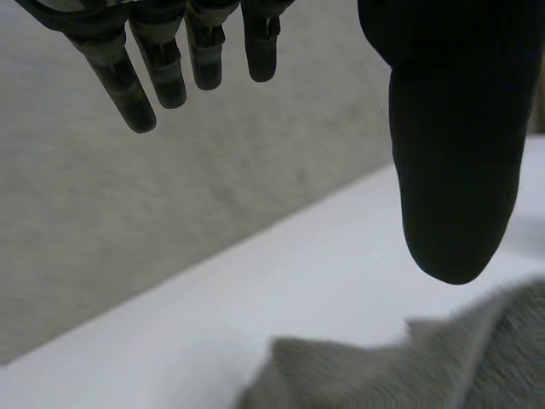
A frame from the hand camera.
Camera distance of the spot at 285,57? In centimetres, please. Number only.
69
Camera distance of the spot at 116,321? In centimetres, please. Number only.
55
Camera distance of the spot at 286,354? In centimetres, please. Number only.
35
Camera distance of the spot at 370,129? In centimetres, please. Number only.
82
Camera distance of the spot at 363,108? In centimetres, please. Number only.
80
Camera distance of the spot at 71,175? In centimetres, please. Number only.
54
